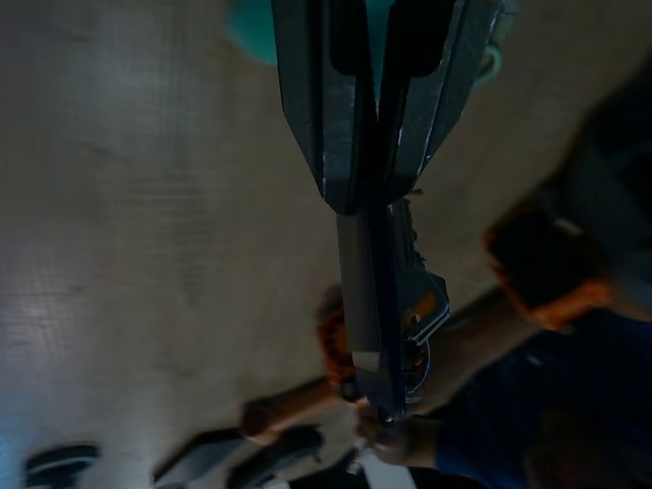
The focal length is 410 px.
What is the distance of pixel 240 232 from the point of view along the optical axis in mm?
227

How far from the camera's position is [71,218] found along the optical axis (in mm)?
177

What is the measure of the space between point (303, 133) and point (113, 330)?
0.771 ft

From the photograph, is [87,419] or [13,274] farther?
[87,419]

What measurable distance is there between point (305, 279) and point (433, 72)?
23.4 cm

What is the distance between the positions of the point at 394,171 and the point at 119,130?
12.3 cm

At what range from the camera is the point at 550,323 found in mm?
310

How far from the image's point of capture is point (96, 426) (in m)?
0.373

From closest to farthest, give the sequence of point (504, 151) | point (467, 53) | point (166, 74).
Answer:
1. point (467, 53)
2. point (166, 74)
3. point (504, 151)

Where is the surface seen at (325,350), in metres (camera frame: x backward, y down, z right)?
(-0.342, 0.085, -0.001)

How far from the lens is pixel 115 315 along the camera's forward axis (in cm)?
24.5

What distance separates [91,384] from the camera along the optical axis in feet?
1.001

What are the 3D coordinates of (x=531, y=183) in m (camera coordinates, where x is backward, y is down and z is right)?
(-0.299, -0.049, 0.152)

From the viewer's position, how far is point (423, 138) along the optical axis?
75 millimetres

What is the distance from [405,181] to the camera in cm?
8.3

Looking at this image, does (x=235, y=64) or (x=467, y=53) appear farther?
(x=235, y=64)

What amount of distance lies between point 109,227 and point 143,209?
1.8cm

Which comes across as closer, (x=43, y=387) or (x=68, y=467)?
(x=43, y=387)

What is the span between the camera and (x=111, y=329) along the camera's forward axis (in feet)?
0.837

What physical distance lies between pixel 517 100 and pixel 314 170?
18.6cm

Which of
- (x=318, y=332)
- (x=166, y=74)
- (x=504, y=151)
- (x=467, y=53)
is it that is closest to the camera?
(x=467, y=53)

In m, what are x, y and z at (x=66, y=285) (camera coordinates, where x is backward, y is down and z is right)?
(-0.210, 0.019, -0.136)

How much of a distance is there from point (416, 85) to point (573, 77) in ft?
0.691
